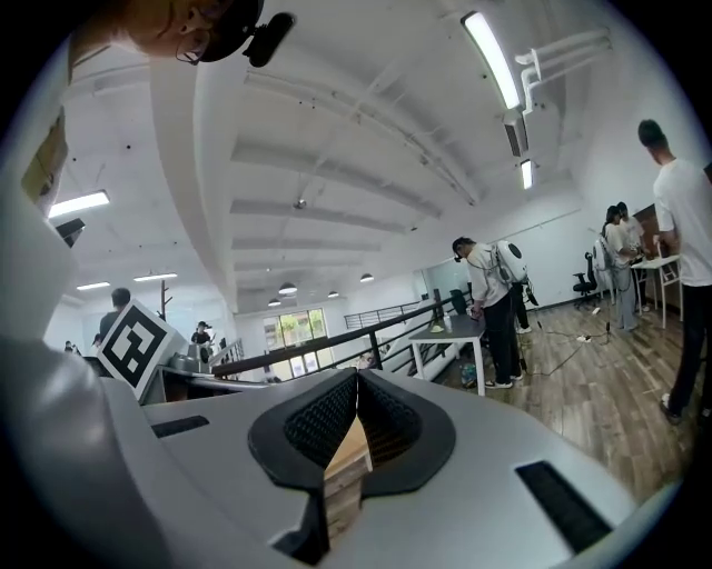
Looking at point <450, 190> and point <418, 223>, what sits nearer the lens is point <450, 190>.
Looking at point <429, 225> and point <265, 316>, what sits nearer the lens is point <429, 225>.
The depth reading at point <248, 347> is 5.67 m.
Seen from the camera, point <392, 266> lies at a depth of 6.24 m.
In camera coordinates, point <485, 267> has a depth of 1.41 m.
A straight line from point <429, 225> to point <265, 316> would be 6.90 m long.
